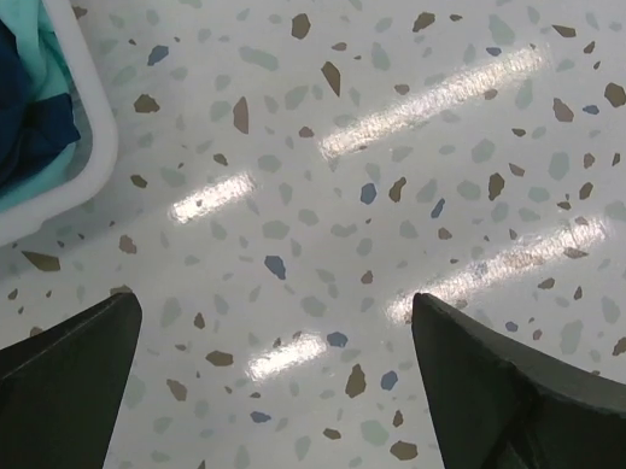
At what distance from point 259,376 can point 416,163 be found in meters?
0.204

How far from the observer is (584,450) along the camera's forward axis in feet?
0.206

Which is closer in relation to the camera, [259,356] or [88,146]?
[88,146]

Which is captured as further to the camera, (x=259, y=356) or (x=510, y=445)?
(x=259, y=356)

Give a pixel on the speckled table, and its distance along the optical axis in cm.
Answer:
[413, 173], 35.5 cm

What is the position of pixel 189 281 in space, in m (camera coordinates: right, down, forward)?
(-0.095, 0.036, 0.362)

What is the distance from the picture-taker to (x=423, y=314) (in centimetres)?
13.6

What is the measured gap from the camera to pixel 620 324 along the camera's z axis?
1.194ft

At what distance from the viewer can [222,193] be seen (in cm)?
35.7

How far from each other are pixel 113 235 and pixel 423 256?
239 mm

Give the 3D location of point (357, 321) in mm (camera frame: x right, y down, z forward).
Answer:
(34, 66, 364)

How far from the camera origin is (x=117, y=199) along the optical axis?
0.357 metres

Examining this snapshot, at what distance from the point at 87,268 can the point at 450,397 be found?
0.324m

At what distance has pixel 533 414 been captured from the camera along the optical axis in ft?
0.247

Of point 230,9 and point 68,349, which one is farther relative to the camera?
point 230,9

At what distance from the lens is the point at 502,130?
0.353 meters

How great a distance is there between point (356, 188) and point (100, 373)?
0.264m

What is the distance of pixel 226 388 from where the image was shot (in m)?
0.368

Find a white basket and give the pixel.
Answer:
(93, 130)
